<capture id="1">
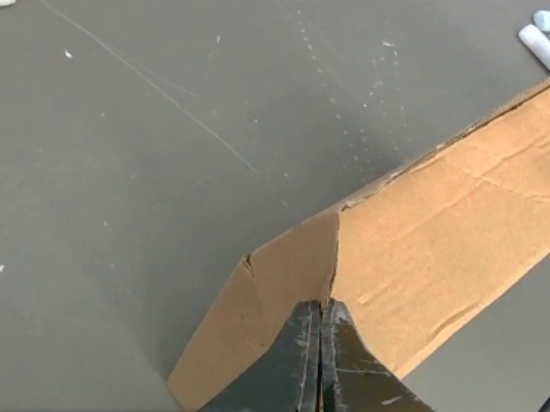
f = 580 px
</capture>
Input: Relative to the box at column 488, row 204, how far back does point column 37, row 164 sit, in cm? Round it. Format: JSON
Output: {"value_cm": 15}
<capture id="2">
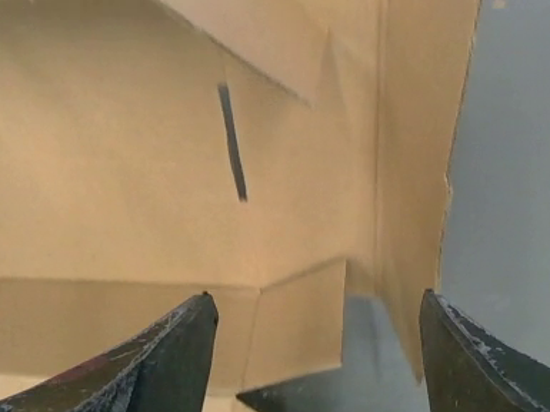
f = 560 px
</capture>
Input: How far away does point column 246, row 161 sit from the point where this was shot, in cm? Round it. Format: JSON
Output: {"value_cm": 25}
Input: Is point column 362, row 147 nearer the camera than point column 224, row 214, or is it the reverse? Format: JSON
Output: {"value": "point column 362, row 147"}
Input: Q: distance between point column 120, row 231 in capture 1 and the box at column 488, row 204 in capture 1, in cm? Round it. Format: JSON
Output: {"value_cm": 23}
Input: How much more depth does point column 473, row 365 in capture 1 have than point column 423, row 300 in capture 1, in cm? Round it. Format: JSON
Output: {"value_cm": 21}
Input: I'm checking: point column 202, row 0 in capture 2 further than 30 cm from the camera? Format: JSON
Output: {"value": false}
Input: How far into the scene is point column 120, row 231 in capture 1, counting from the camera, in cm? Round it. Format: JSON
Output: {"value_cm": 37}
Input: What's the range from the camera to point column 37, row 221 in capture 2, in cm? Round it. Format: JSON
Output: {"value_cm": 30}
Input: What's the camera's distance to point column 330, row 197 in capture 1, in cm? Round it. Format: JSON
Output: {"value_cm": 43}
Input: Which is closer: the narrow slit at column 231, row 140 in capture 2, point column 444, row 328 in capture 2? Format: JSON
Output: {"value": "point column 444, row 328 in capture 2"}
